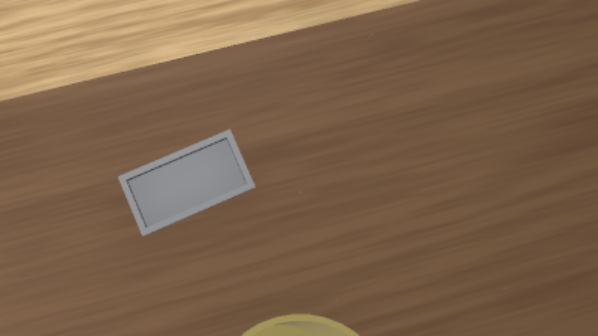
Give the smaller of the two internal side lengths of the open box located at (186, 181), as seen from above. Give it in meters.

0.031 meters.

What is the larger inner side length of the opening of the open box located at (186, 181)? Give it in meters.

0.065 meters.

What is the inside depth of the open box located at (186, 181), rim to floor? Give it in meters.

0.010 meters.

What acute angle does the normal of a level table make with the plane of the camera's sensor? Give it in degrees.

81 deg.

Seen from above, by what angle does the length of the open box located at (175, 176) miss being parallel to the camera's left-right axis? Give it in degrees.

24 deg.

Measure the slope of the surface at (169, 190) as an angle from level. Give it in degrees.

0 deg.

